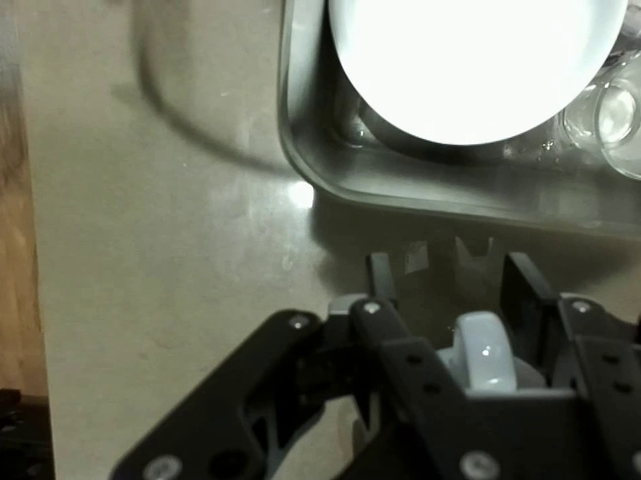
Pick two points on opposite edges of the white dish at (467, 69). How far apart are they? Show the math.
Physical span ≈ 13.9 cm
Opposite edges: (345, 72), (596, 72)
Span in the image = 596 − 345 = 251 px
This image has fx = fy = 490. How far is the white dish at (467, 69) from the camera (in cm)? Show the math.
Depth = focal length × physical span ÷ span in the image = 490 × 13.9 ÷ 251 = 27.1 cm
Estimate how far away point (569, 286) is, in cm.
19.7
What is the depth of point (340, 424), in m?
0.222
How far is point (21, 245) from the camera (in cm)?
120.2
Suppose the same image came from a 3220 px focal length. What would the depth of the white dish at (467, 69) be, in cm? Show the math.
Depth = focal length × physical span ÷ span in the image = 3220 × 13.9 ÷ 251 = 178.3 cm
